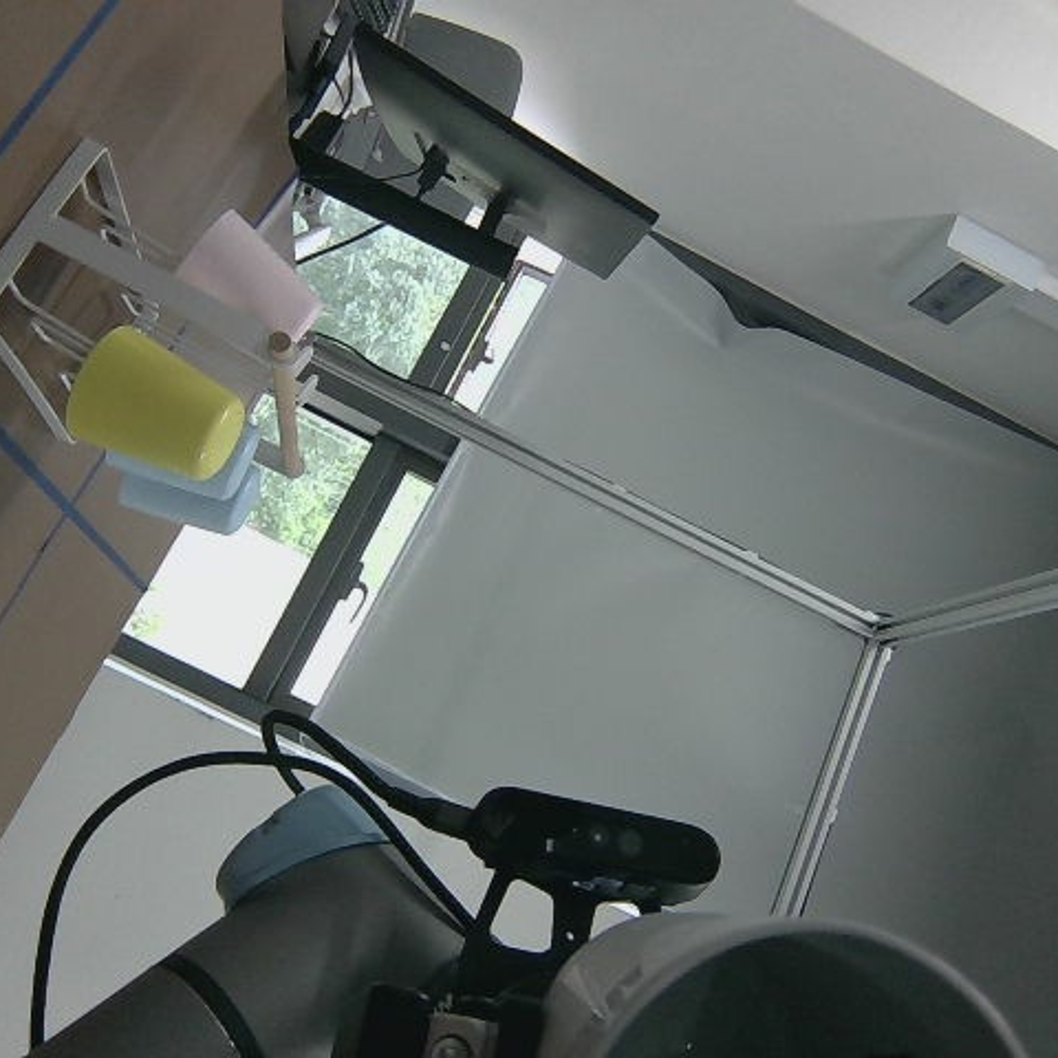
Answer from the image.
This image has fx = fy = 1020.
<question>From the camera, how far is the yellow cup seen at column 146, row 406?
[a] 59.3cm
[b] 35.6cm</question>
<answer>[a]</answer>
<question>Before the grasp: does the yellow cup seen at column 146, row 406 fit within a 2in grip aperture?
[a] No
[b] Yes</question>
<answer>[a]</answer>
